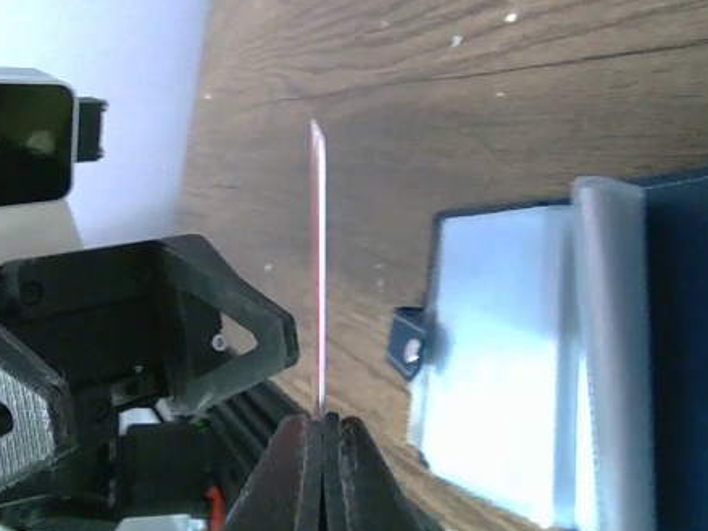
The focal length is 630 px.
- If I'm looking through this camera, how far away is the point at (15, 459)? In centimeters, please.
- 14.2 centimeters
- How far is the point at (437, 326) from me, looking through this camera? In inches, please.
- 9.6 inches
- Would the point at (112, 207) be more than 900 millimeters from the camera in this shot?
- no
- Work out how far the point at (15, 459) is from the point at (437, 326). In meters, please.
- 0.152 meters
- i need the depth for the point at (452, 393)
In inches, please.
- 9.2 inches
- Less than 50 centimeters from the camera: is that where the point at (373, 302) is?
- yes
